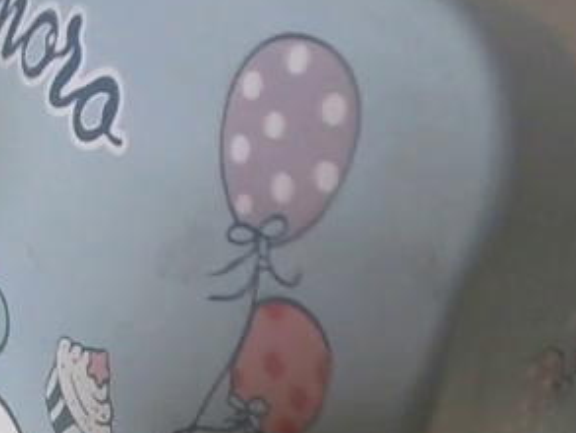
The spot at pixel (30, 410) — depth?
0.096 m, roughly.

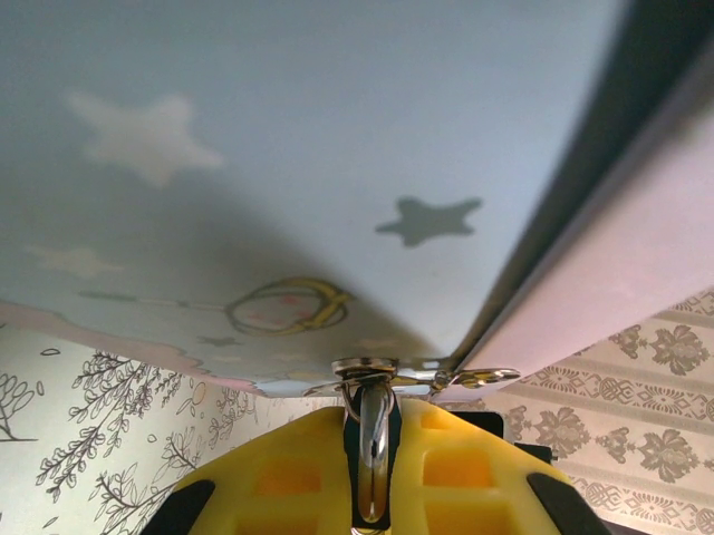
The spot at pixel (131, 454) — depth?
0.131 m, roughly.

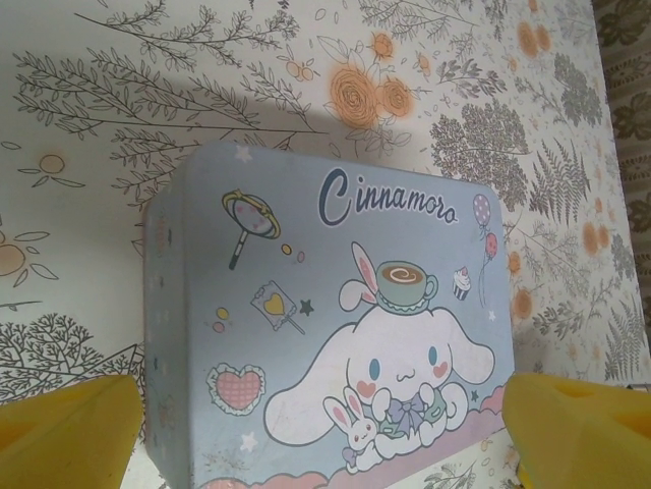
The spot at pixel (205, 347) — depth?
0.118 m, roughly.

